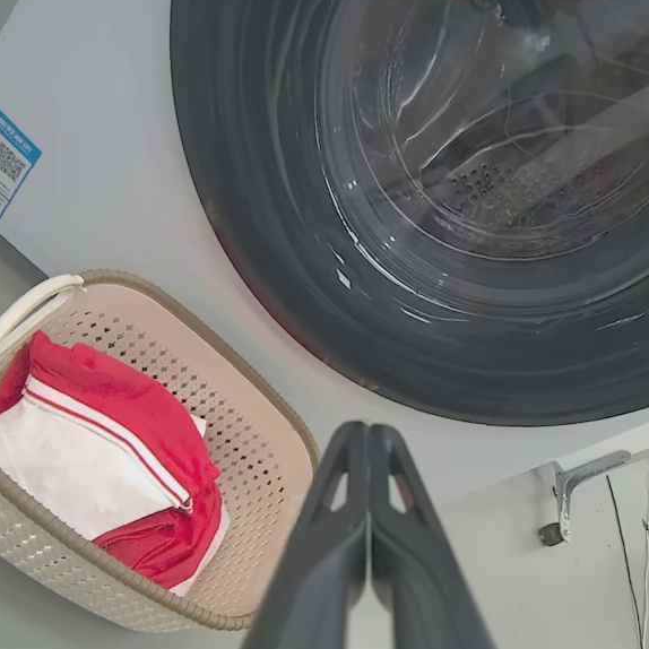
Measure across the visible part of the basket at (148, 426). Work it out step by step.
Real span ≈ 23.7 cm
Endpoints: (49, 587), (209, 330)
Span in the image = sqrt((209 - 49)^2 + (587 - 330)^2) = 303 px
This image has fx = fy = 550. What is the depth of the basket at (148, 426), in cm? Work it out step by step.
Distance from the camera = focal length * real span / span in the image = 550 * 23.7 / 303 = 43.0 cm
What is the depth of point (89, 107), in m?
0.41
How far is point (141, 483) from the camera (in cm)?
44.1
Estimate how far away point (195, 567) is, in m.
0.48
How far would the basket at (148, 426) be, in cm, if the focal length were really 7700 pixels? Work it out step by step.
Distance from the camera = focal length * real span / span in the image = 7700 * 23.7 / 303 = 602.3 cm
